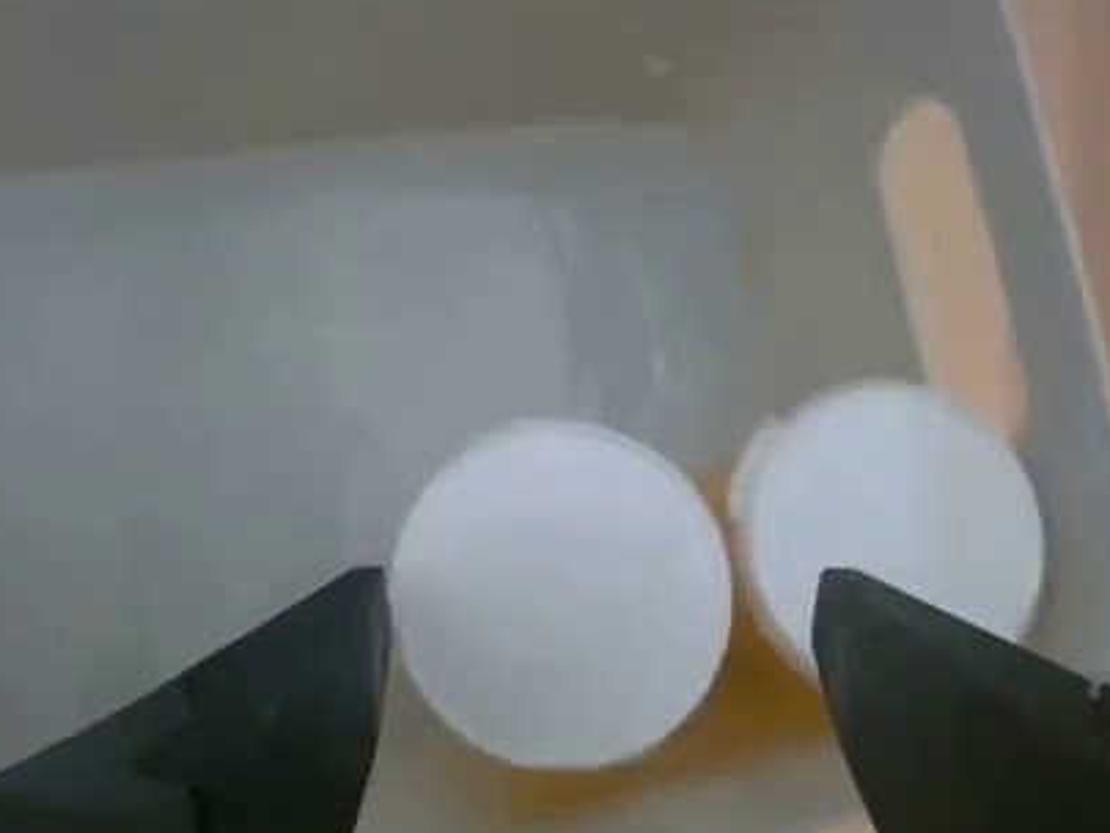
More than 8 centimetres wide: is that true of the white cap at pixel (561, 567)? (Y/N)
N
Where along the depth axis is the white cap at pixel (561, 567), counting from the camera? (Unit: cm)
12.1
